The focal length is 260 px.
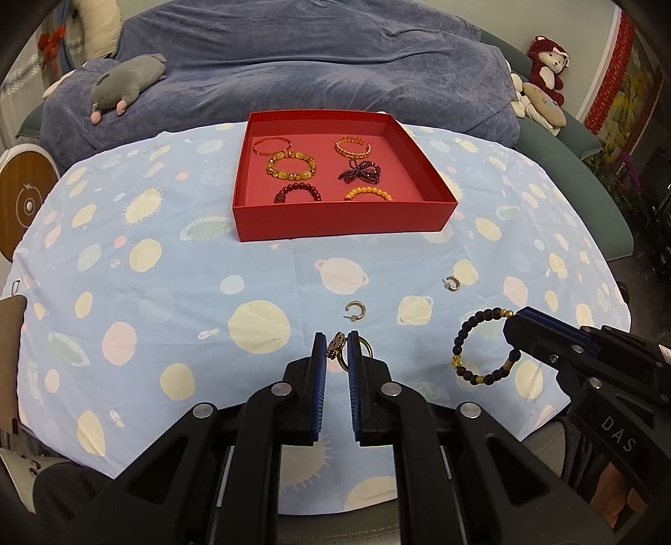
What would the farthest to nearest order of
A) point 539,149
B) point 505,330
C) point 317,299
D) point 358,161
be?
1. point 539,149
2. point 358,161
3. point 317,299
4. point 505,330

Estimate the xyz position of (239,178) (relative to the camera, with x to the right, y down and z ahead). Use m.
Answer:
(-0.105, -0.102, 0.254)

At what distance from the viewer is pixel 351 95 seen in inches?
29.95

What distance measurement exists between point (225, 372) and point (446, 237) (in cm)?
28.0

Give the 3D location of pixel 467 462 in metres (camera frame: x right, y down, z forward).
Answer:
(0.035, 0.050, 0.048)

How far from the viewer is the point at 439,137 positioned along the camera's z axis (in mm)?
473

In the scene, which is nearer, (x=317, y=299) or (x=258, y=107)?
(x=317, y=299)

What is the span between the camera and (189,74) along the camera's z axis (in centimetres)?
76.3

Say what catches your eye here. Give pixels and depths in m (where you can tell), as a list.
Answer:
- grey plush toy (126, 84)
- dark blue cover (314, 54): 0.876 m
- round wooden disc (25, 201)
- red tray (335, 218): 0.252 m
- ornament (335, 344)

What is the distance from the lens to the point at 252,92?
0.69 m

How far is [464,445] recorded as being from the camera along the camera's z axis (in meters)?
0.05

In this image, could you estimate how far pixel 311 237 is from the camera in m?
0.27

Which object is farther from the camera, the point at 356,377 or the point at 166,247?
the point at 166,247

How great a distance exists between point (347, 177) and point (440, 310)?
0.685 ft

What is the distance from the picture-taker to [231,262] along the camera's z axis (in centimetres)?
24.2

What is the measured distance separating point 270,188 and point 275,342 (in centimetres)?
19.6

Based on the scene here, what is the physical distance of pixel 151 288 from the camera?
21.3 centimetres

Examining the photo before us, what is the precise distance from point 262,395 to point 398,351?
164 millimetres
